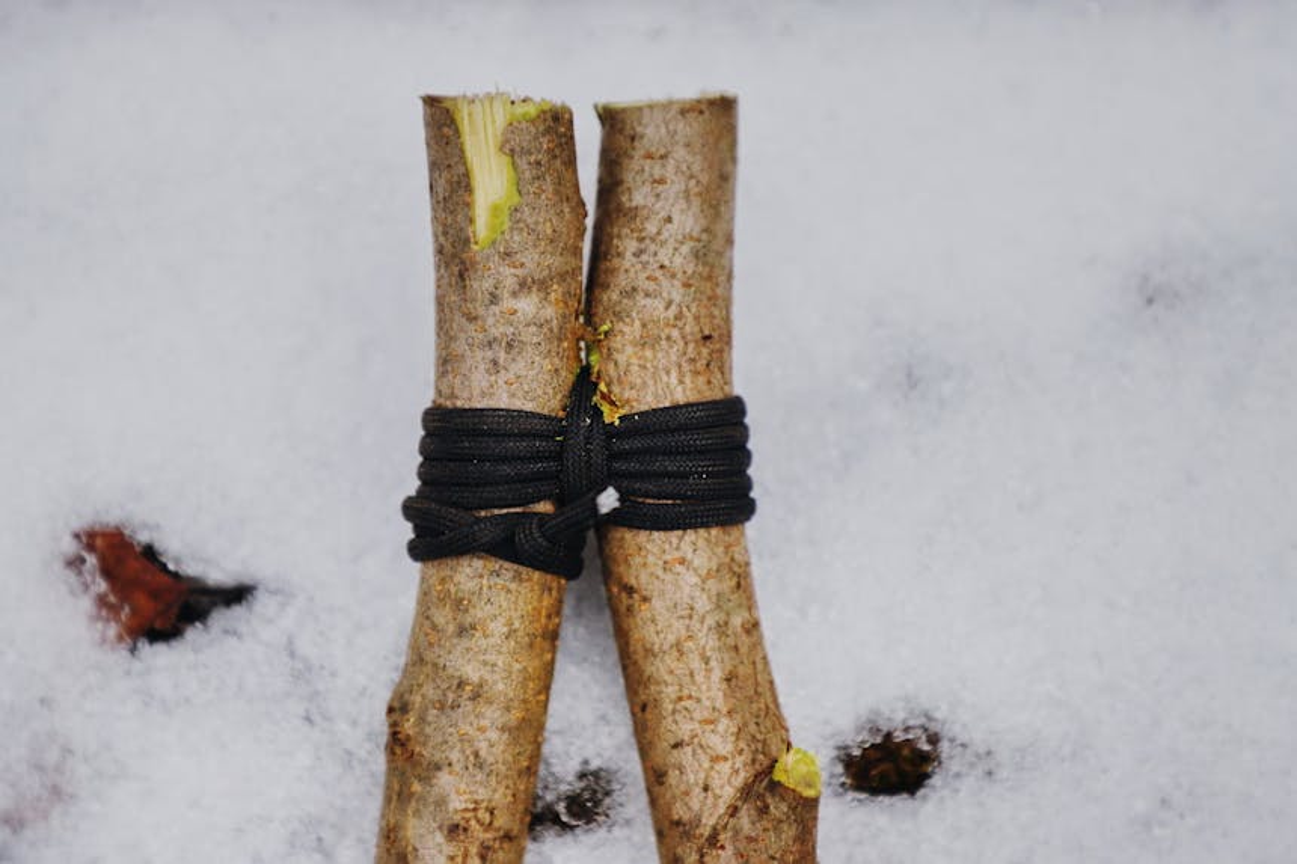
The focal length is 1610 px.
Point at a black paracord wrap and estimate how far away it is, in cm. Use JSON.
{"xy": [573, 475], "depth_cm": 43.6}
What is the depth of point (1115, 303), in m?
0.53
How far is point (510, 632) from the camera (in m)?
0.43
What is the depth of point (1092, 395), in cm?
52.5
